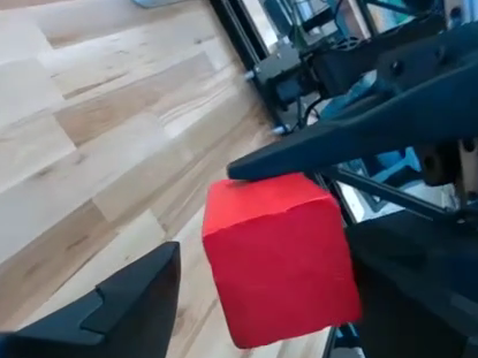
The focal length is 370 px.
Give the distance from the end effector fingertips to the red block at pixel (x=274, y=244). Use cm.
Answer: Approximately 3.1 cm.
